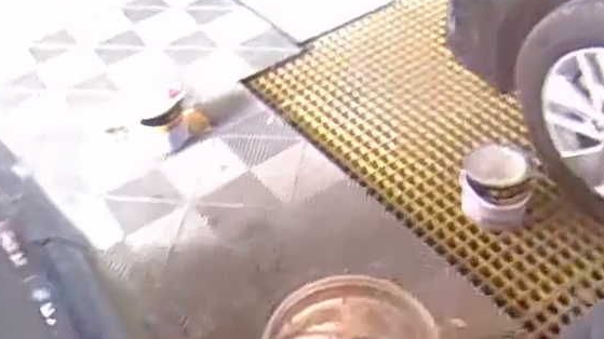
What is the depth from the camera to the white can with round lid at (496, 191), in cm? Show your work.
Opposite edges: (496, 143), (496, 228)
True size across the line of sight ≈ 20.6 cm
Apparent size = 228 − 143 = 85 px
Focal length ≈ 710 px
Depth = focal length × true size / apparent size = 710 × 20.6 / 85 = 172.1 cm
